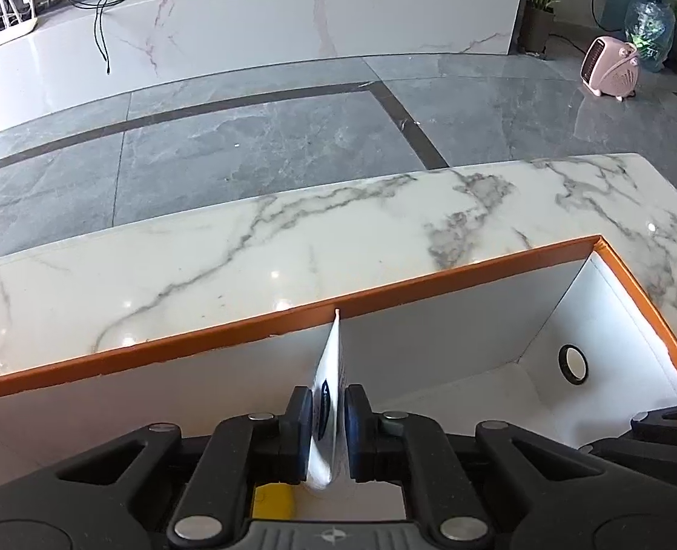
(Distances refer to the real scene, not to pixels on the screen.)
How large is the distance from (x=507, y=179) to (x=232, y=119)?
3.098 ft

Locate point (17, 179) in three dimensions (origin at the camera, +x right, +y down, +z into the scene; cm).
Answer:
(-88.7, -27.3, 101.0)

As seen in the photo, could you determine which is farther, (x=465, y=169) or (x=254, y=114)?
(x=254, y=114)

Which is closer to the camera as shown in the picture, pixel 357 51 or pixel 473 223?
pixel 473 223

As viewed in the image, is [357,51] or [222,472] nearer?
[222,472]

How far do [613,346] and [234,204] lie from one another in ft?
0.939

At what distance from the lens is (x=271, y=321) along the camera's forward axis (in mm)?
150

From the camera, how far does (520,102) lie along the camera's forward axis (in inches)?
51.59

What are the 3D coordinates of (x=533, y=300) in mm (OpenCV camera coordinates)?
(95, 12, 208)

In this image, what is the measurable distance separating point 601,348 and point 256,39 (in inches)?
55.01

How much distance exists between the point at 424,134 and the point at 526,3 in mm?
947

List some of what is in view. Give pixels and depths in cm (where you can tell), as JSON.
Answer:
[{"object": "white tube", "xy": [327, 404]}, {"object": "marble worktop", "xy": [149, 271], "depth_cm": 30.7}, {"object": "orange-rimmed box", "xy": [223, 335], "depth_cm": 14.8}]

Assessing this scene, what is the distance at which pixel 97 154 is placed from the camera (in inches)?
41.88

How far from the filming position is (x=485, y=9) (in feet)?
4.551

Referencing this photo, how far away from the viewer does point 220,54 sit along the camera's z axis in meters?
1.290

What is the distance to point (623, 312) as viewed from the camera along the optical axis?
0.182 metres

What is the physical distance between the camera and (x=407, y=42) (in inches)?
56.45

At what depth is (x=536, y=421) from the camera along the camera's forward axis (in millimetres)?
244
